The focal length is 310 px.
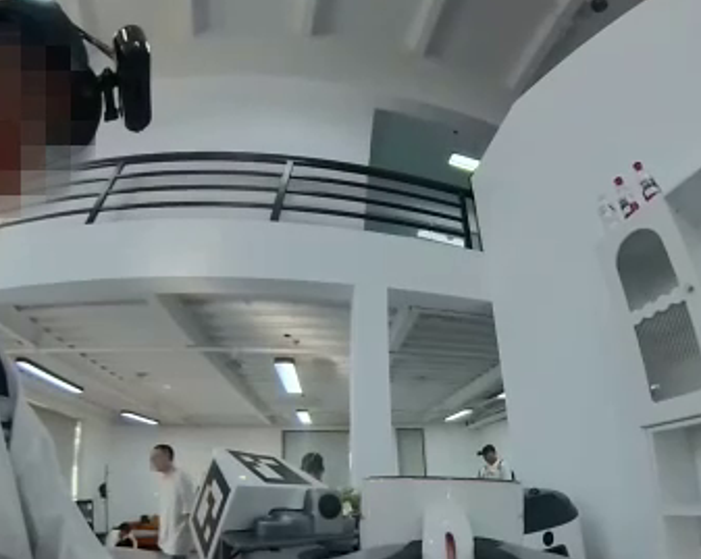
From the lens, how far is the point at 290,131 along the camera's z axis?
336.8cm

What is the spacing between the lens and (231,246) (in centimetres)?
218.1

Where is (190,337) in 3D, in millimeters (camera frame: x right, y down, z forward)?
(-1483, 455, 2913)

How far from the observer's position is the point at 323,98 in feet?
12.137

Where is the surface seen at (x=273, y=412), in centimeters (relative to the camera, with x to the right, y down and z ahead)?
(-152.3, 234.5, 563.0)

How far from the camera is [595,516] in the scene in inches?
30.28

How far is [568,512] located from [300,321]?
2.648m

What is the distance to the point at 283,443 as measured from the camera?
6199mm

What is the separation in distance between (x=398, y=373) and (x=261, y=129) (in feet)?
10.471

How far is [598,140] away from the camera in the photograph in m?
1.282

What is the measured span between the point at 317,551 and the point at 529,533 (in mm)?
1023

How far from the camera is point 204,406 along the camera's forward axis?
16.635 ft

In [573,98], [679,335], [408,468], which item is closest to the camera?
[679,335]

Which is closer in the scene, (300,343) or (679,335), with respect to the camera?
(679,335)

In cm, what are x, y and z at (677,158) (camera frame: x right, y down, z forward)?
(109.8, -55.8, 78.1)

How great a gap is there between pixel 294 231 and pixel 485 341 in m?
2.118

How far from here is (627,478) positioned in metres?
0.697

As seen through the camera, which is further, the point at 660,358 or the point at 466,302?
the point at 466,302

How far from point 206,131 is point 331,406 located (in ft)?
14.358

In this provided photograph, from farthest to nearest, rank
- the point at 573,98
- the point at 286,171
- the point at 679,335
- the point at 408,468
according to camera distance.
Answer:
the point at 408,468, the point at 286,171, the point at 573,98, the point at 679,335

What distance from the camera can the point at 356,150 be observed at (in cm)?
334.8

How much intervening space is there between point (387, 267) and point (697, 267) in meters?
1.771

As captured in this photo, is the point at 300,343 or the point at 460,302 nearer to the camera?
the point at 460,302
